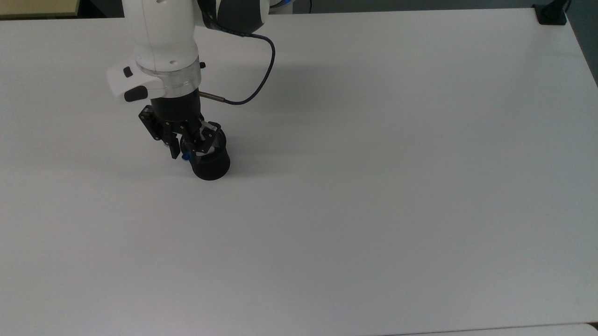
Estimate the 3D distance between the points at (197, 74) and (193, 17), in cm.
8.7
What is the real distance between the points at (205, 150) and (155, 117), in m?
0.100
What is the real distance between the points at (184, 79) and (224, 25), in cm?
9.7
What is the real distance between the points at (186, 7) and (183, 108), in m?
0.162
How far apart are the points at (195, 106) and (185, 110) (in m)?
0.020
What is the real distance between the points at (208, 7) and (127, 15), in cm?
11.1
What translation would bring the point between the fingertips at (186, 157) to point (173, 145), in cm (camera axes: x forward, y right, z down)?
-2.5, -1.7, -2.0
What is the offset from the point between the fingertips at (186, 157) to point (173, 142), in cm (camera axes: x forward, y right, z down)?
-3.0, -1.6, -2.6
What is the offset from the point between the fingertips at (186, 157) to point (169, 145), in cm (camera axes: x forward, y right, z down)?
-3.2, -2.1, -2.1
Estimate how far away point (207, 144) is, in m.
0.706
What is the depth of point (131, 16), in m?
0.513
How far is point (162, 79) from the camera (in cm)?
57.8
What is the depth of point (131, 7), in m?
0.502
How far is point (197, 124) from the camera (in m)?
0.679
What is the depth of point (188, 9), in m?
0.530
